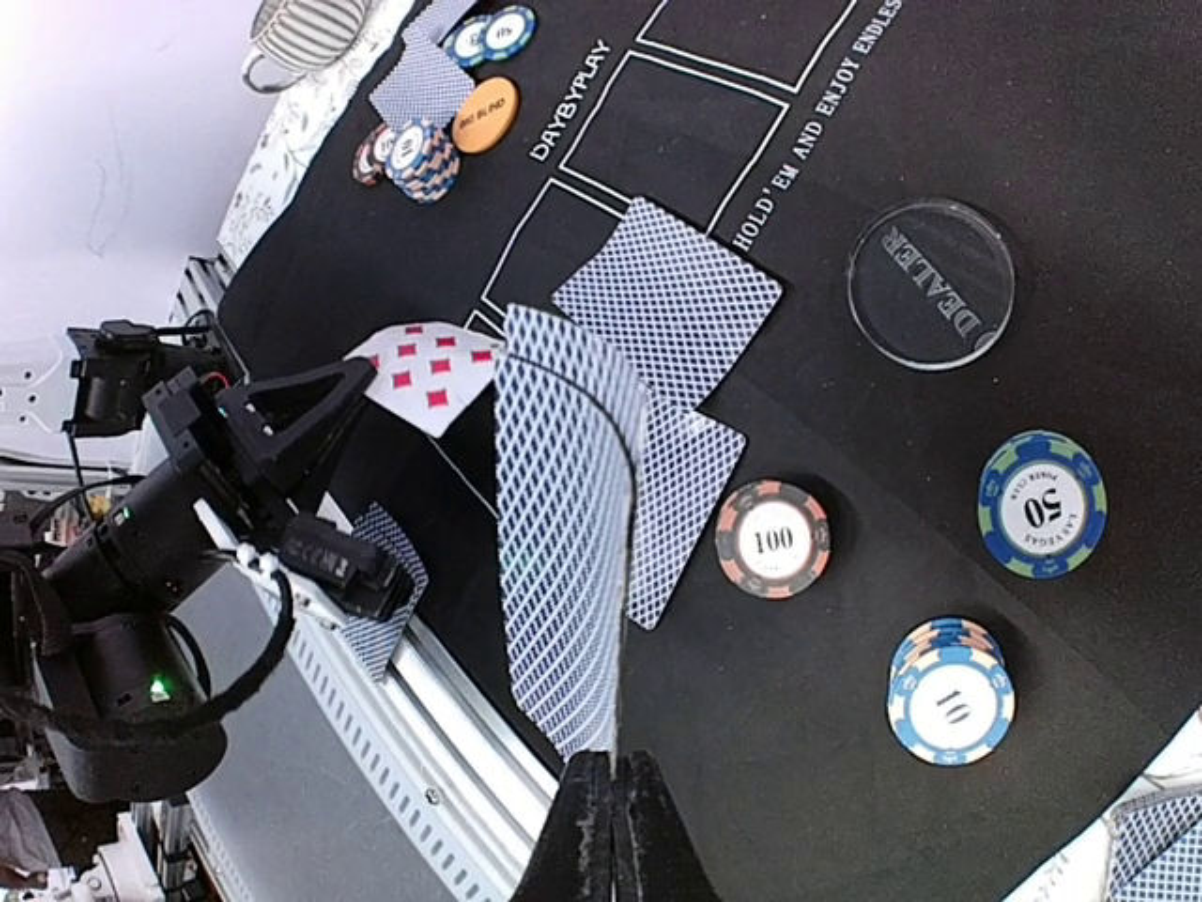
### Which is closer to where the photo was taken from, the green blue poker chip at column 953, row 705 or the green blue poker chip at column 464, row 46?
the green blue poker chip at column 953, row 705

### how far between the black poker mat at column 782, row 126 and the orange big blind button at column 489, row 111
approximately 0.176 meters

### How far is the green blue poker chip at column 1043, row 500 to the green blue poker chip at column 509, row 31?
approximately 0.358 meters

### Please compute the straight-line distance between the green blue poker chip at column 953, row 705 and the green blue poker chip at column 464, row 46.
approximately 0.418 meters

